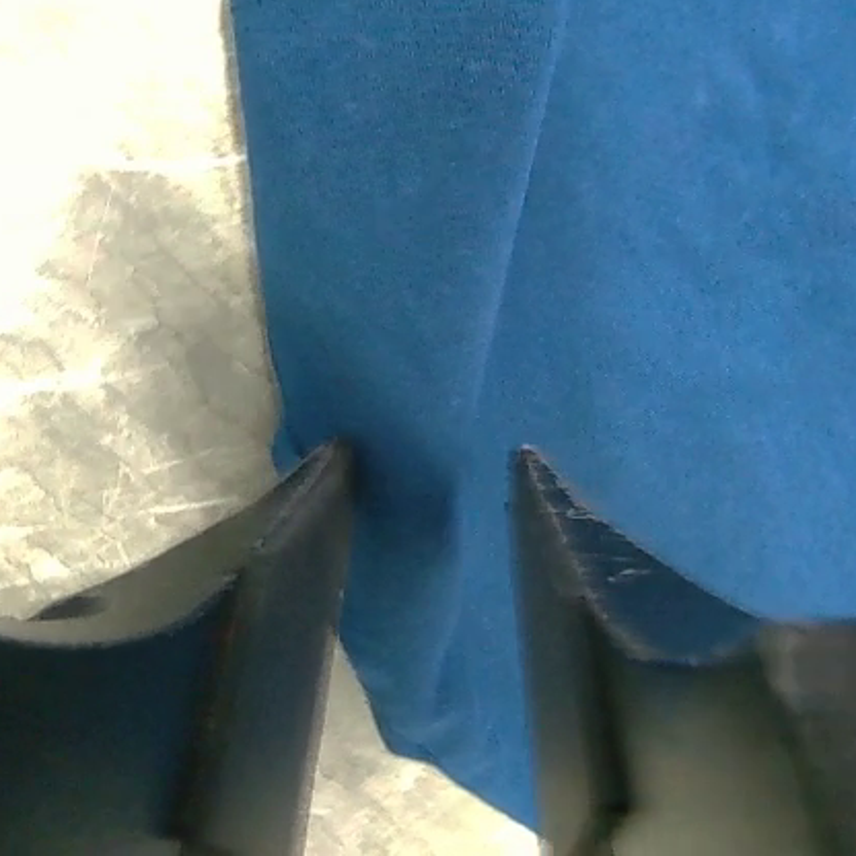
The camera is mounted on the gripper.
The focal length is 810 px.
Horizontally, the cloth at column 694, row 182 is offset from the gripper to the right.
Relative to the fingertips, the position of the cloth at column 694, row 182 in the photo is higher.
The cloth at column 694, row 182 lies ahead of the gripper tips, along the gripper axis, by 63mm.
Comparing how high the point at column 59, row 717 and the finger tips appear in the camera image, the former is lower.
